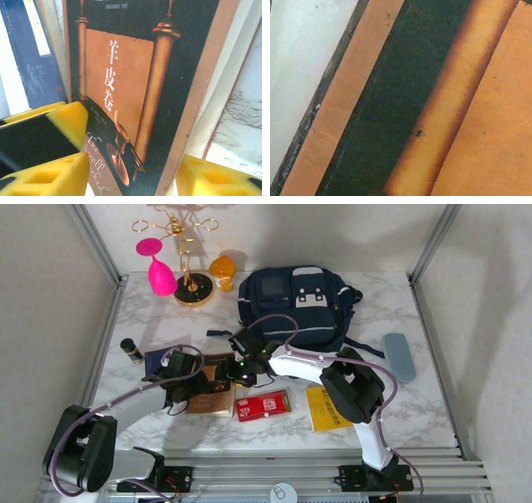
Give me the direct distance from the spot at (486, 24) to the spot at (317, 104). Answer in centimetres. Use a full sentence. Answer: The actual distance between the spot at (486, 24) and the spot at (317, 104) is close to 4.6 cm.
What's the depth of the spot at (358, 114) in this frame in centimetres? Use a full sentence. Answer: Measured from the camera, the spot at (358, 114) is 8.9 cm away.
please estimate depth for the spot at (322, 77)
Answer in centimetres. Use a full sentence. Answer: Judging by eye, the spot at (322, 77) is 9.6 cm from the camera.
